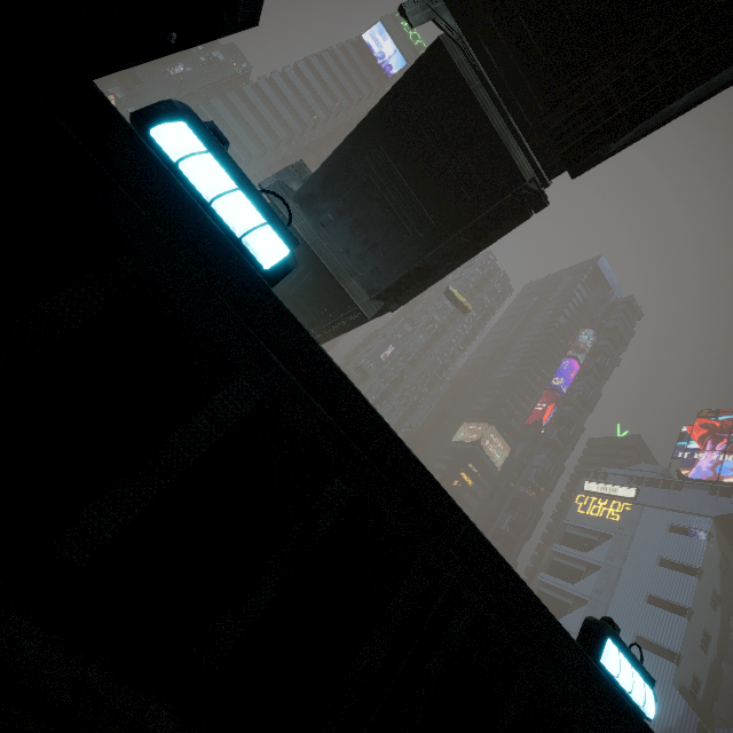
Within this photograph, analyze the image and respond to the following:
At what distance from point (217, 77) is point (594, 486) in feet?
324

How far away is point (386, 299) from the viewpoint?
1303 cm

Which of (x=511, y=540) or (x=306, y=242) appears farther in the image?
(x=511, y=540)

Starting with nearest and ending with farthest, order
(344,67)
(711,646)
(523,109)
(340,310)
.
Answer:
(523,109) < (340,310) < (711,646) < (344,67)

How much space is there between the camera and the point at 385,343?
7112 centimetres

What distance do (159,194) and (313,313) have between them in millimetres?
14020

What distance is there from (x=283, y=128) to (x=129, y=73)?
2269cm

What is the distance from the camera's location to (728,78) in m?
6.28

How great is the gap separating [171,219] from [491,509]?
8245 centimetres

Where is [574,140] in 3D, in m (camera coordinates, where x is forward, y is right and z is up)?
(8.02, 4.55, 4.95)

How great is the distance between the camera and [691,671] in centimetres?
4706

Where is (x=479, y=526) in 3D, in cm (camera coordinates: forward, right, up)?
(7269, 2237, -3169)

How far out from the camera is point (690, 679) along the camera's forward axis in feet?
153

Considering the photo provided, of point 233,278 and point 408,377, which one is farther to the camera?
point 408,377

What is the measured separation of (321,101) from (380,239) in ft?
215

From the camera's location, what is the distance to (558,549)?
66938 millimetres

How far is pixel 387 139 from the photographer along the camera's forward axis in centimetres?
1047

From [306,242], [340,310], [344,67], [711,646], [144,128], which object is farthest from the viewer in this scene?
[344,67]

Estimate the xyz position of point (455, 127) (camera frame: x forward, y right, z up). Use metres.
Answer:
(9.91, 2.40, 6.45)

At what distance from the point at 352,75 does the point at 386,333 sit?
47216mm

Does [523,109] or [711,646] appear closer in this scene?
[523,109]

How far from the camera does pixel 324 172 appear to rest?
448 inches

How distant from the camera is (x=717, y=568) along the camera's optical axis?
53.8 metres
